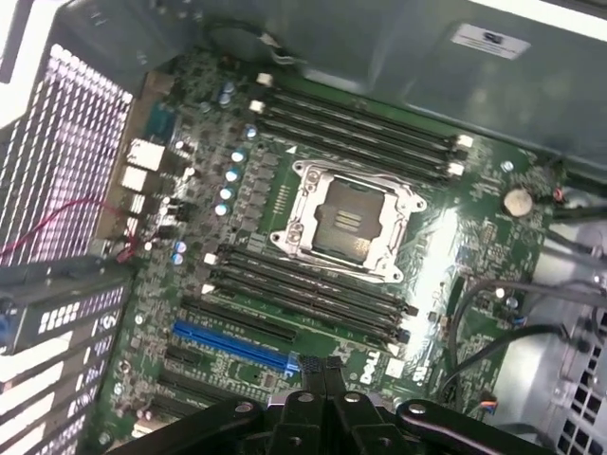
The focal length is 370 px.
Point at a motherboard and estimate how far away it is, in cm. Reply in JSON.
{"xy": [327, 225], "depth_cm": 27.7}
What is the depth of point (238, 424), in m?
0.093
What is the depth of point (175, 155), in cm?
28.1
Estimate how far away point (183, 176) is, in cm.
28.4
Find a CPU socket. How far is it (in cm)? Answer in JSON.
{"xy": [351, 213], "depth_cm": 27.7}
